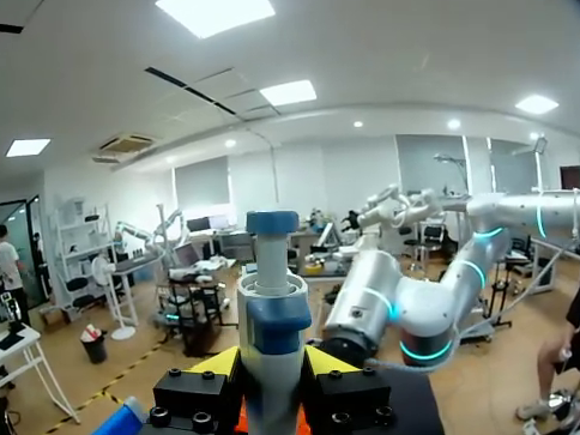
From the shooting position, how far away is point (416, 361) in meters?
0.347

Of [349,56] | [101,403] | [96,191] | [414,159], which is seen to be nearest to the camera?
[101,403]

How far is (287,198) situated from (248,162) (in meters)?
1.225

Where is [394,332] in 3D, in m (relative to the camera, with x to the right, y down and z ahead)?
(1.018, 1.049, 2.087)

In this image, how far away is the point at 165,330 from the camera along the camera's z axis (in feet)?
8.100

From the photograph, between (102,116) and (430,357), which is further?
(102,116)

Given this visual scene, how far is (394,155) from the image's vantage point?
4.882 metres

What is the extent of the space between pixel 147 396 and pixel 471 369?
2.509 metres

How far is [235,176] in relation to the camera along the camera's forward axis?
577.9 cm

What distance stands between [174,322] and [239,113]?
2899 millimetres

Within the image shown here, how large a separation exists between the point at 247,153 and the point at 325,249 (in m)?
3.991

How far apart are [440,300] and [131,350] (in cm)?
276.4

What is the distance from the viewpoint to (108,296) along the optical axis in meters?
2.713

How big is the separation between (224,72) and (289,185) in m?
3.449

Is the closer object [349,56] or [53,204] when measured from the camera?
[349,56]

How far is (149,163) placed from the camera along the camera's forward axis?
481.8 centimetres

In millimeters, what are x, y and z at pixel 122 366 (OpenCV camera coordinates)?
(-1552, 1339, 1682)

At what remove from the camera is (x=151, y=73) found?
1782 millimetres

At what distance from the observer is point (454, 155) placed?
14.901 feet

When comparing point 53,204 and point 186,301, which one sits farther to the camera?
point 53,204

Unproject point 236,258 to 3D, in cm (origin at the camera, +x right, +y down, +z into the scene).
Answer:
(-119.0, 90.5, 555.8)

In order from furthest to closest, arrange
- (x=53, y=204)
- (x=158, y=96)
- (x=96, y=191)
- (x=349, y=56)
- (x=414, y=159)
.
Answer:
(x=414, y=159), (x=96, y=191), (x=53, y=204), (x=158, y=96), (x=349, y=56)

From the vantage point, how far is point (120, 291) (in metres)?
3.604
